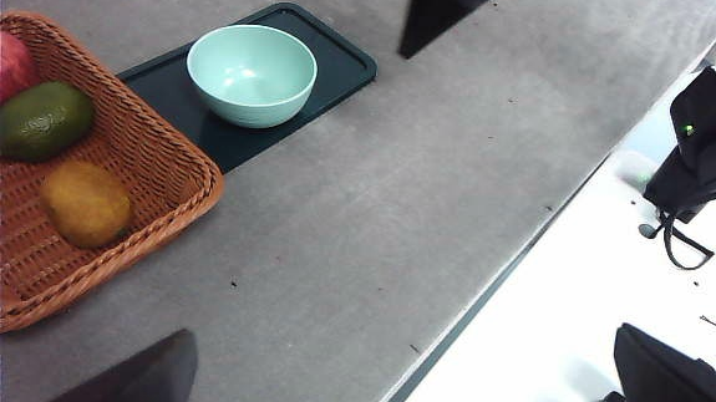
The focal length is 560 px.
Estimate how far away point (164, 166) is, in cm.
47.7
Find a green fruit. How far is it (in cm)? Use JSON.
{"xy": [45, 120], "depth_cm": 46.2}
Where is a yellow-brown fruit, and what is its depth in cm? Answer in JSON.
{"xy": [86, 202], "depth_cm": 42.4}
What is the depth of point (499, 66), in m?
0.723
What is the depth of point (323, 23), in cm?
69.5
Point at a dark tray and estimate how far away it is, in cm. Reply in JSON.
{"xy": [338, 51], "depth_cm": 67.3}
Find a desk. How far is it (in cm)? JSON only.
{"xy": [410, 193], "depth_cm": 56.4}
